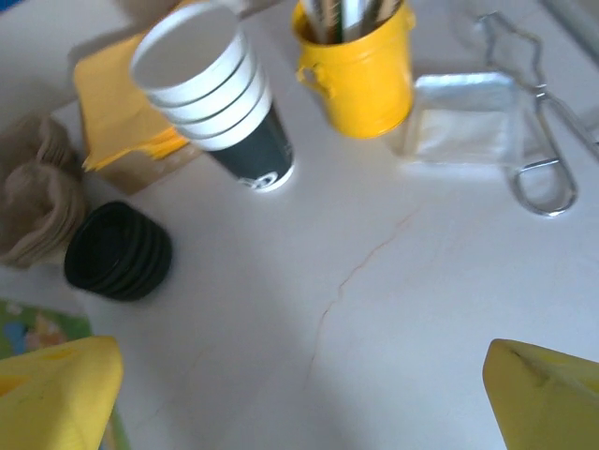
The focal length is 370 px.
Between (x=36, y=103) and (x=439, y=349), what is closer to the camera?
(x=439, y=349)

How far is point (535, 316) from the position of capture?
0.259m

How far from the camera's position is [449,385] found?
0.258 metres

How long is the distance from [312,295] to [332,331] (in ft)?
0.116

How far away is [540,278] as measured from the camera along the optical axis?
268mm

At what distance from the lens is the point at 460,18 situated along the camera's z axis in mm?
396

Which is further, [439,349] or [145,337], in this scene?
[145,337]

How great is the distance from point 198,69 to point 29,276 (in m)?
0.370

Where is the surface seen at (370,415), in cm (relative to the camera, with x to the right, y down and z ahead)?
(5.3, 13.9, 26.7)

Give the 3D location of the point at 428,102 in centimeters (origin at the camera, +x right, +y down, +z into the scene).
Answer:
(12.7, -11.9, 35.7)

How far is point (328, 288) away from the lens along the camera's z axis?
31.6 cm

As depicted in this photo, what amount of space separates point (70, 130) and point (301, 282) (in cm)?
45.1

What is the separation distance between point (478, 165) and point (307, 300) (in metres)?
0.188

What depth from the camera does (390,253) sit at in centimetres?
31.2

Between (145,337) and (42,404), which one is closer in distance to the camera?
(42,404)

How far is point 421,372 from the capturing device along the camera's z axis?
0.268m

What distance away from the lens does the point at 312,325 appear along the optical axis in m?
0.308
